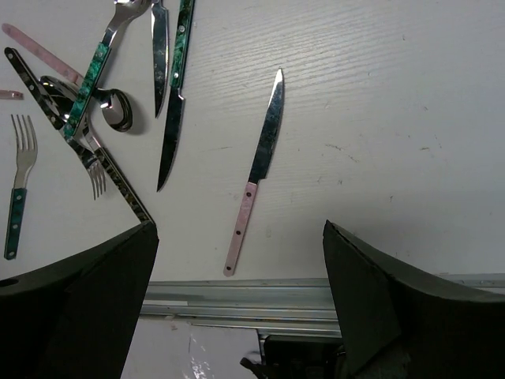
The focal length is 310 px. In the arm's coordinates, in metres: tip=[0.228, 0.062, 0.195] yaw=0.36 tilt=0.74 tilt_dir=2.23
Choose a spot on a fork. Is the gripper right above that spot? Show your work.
Fork: pixel (25, 132)
Where the gripper would land: (291, 178)
Offset right in the picture ≈ -0.347 m
Offset up in the picture ≈ 0.046 m
Picture right, in the arm's axes = (cos(yaw), sin(yaw)) = (cos(0.36), sin(0.36)) = (0.936, 0.352)
Picture up, in the arm's axes = (-sin(yaw), cos(yaw)) = (-0.352, 0.936)
Move = offset right * picture right + offset up * picture up = -0.347 * (0.936, 0.352) + 0.046 * (-0.352, 0.936) = (-0.341, -0.079) m
Goal = tip + move = (0.228, 0.062) + (-0.341, -0.079) = (-0.113, -0.017) m
Distance to move = sqrt((-0.341)^2 + (-0.079)^2) = 0.350 m
Lined up (within 0.02 m)? 0.350 >= 0.02, so no
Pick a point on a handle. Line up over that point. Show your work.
Handle: pixel (18, 195)
Where the gripper would land: (291, 178)
Offset right in the picture ≈ -0.370 m
Offset up in the picture ≈ -0.038 m
Picture right, in the arm's axes = (cos(yaw), sin(yaw)) = (cos(0.36), sin(0.36)) = (0.936, 0.352)
Picture up, in the arm's axes = (-sin(yaw), cos(yaw)) = (-0.352, 0.936)
Move = offset right * picture right + offset up * picture up = -0.370 * (0.936, 0.352) + (-0.038) * (-0.352, 0.936) = (-0.333, -0.166) m
Goal = tip + move = (0.228, 0.062) + (-0.333, -0.166) = (-0.105, -0.104) m
Distance to move = sqrt((-0.333)^2 + (-0.166)^2) = 0.372 m
Lined up before moving (within 0.02 m)? 0.372 >= 0.02, so no
